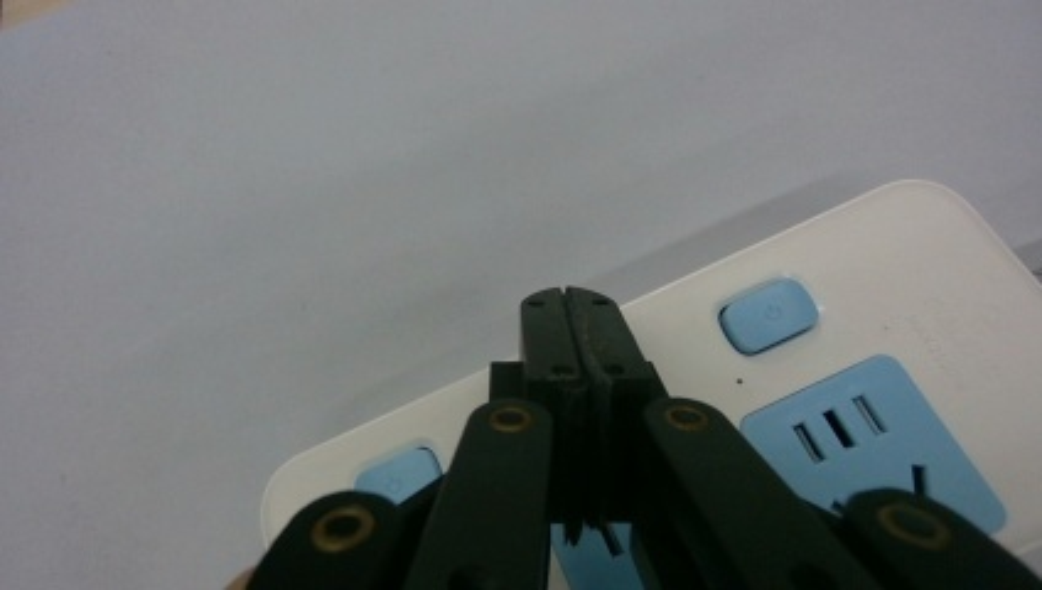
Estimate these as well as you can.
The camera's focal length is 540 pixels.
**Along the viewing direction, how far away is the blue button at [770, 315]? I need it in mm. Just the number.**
109

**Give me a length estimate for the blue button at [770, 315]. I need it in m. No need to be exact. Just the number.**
0.02

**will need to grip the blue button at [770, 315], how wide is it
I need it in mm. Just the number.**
12

